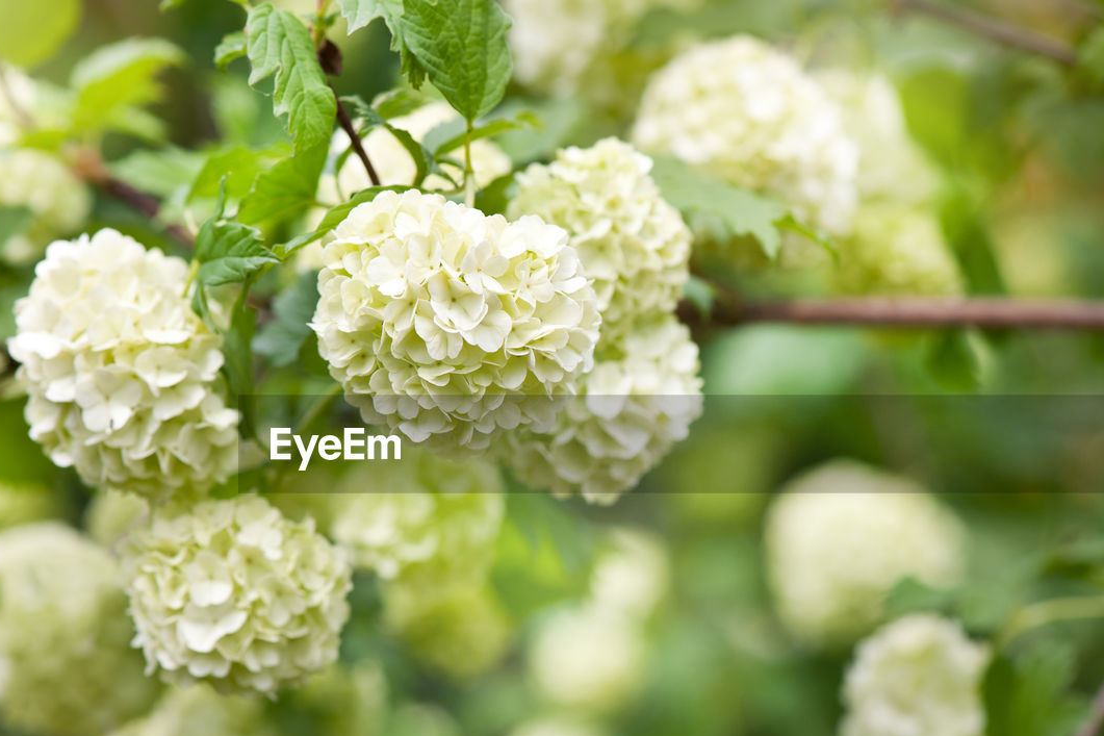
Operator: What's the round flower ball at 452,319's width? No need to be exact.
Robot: 6 centimetres.
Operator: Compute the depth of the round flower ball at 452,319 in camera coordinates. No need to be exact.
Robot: 35 centimetres.
